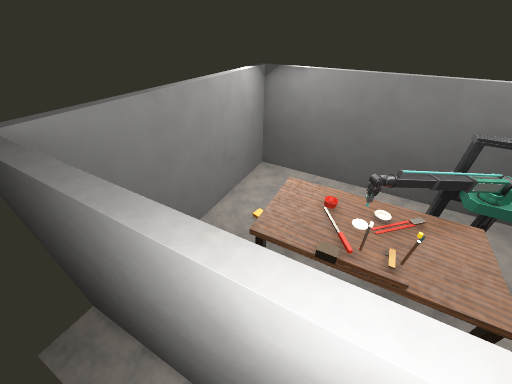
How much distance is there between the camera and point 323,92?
113.14 inches

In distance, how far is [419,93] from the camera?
2425mm

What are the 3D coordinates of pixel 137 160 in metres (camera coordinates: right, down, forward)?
(-0.921, -0.245, 1.725)

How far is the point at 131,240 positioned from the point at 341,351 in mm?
521

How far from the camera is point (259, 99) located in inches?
125.40

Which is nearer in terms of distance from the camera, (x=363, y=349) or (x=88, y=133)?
(x=363, y=349)

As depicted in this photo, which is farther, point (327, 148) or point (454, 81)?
point (327, 148)

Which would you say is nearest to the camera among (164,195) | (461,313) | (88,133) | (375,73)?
(461,313)

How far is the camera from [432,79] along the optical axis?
7.601ft

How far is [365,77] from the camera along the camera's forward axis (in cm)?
257.9

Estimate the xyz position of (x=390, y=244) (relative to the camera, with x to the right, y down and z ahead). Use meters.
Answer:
(0.843, 0.329, 1.391)

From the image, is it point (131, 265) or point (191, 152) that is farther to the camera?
point (191, 152)

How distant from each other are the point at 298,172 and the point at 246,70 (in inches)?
66.67

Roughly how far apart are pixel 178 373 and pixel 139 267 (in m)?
1.323

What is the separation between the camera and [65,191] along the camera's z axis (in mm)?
640

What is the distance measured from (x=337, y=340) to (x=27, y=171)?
3.286ft

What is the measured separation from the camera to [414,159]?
2780 millimetres

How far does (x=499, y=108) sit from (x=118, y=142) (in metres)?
3.466

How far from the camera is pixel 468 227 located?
4.976ft

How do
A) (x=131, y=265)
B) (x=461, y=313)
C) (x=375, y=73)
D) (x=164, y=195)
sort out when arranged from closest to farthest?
(x=131, y=265), (x=461, y=313), (x=164, y=195), (x=375, y=73)

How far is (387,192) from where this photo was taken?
10.357 feet

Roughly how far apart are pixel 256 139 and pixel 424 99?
212.0 cm

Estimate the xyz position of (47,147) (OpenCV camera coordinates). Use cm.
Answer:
(-114.0, -24.3, 121.3)
